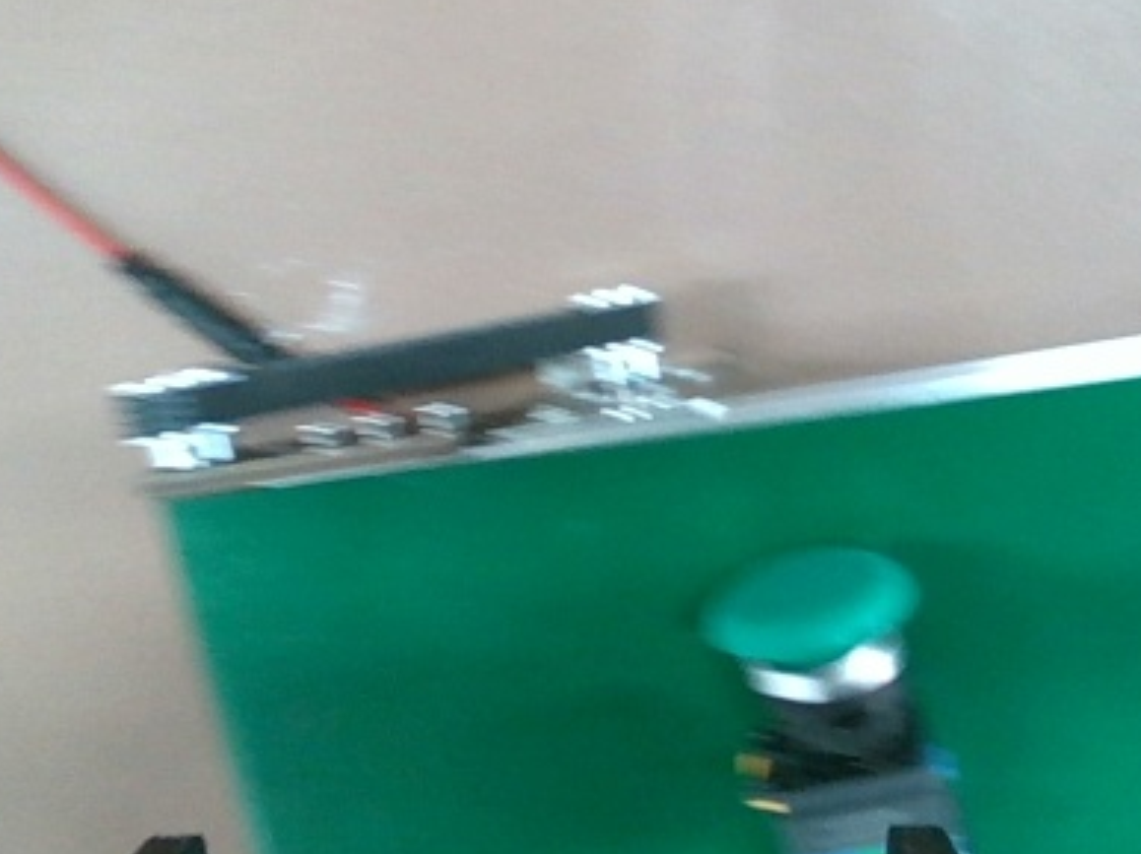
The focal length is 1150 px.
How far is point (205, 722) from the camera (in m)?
0.354
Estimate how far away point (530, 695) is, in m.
0.257
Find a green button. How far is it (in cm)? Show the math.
Position in the image: (805, 604)
Edges: (710, 640), (909, 574)
Size in the image = sqrt((909 - 710)**2 + (640 - 574)**2) = 210 px
True size ~ 4.3 cm
Depth = focal length * true size / size in the image = 1150 * 4.3 / 210 = 23.5 cm
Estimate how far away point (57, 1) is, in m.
0.311
